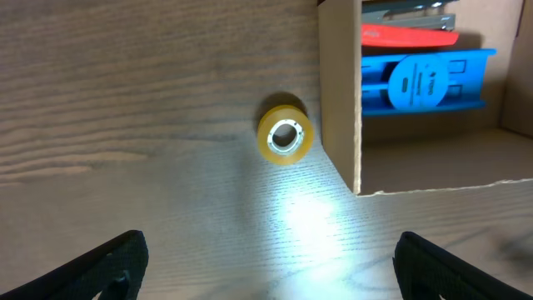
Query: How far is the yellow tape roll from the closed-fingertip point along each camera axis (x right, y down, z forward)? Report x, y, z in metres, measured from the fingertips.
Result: (0.016, -0.066, 0.155)
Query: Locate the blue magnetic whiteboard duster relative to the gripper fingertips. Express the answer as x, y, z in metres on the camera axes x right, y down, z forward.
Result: (0.130, -0.092, 0.141)
